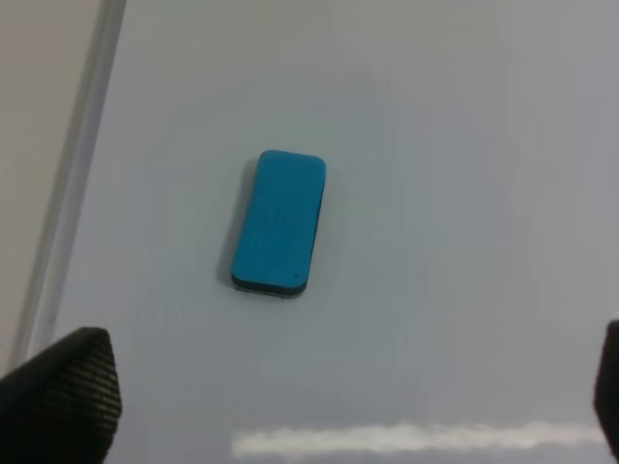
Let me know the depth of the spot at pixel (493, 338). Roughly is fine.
42 cm
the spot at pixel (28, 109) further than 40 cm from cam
Yes
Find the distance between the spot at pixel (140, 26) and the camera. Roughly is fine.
52 cm
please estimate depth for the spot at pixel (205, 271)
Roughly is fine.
45 cm
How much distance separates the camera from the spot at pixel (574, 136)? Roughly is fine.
49 cm
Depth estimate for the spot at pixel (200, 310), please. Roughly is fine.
43 cm
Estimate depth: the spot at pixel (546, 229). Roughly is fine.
45 cm
